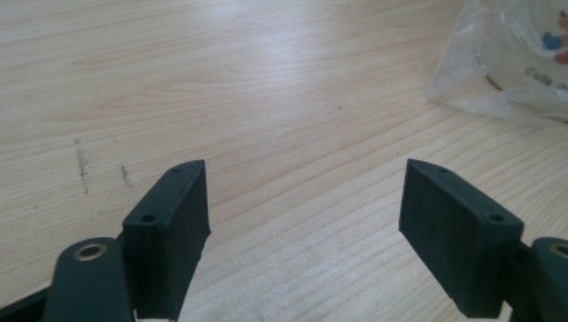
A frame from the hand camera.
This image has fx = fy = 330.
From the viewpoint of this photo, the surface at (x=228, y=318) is 14.4 centimetres away.
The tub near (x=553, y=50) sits 22.7 centimetres from the camera.
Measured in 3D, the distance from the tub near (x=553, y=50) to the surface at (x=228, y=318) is 26.0 centimetres.
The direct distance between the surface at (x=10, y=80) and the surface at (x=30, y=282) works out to 15.1 centimetres.
